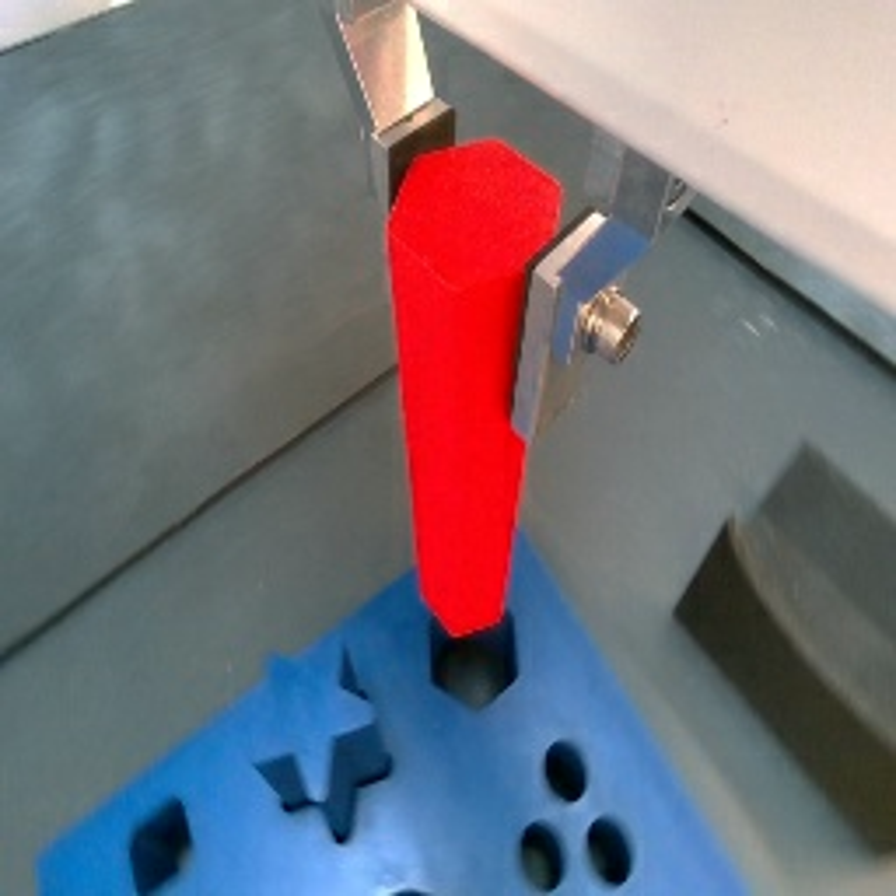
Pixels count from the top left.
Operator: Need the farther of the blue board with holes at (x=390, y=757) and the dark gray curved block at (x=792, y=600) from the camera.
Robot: The dark gray curved block lies farther out.
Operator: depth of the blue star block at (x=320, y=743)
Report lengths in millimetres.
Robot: It's 185 millimeters away.
